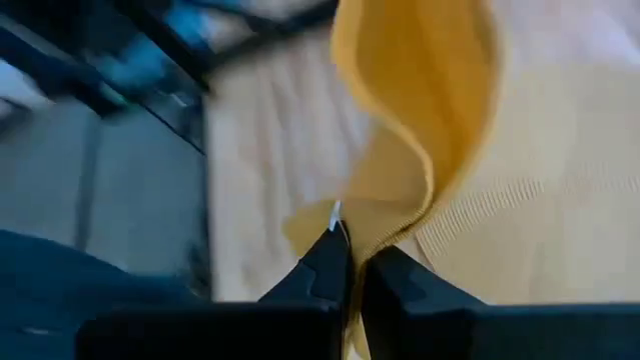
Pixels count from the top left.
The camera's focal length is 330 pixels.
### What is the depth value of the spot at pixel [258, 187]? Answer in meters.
0.563 m

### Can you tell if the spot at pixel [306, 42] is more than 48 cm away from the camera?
yes

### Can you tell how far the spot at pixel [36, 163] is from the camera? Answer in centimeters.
216.6 cm

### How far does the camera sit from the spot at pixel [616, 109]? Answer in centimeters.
40.9 cm

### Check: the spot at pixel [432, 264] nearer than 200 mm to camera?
no

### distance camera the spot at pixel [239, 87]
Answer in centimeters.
66.7 cm

